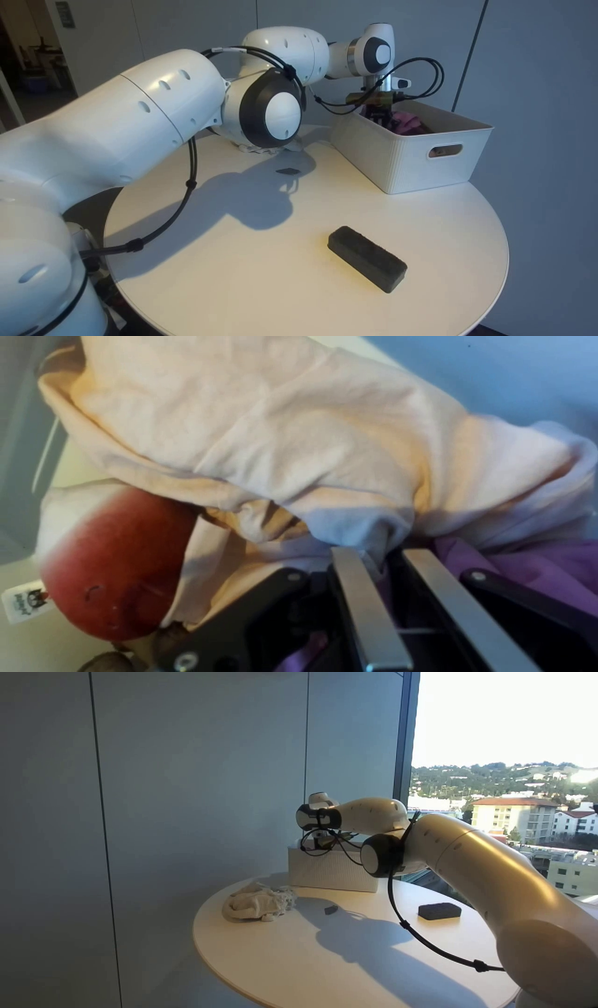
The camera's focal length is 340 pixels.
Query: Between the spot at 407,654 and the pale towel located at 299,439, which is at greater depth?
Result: The pale towel located at 299,439
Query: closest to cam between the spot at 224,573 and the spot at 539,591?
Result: The spot at 539,591
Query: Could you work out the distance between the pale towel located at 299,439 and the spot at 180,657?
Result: 8.5 cm
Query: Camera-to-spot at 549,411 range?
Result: 16.3 cm
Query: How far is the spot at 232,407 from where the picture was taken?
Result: 13.3 cm
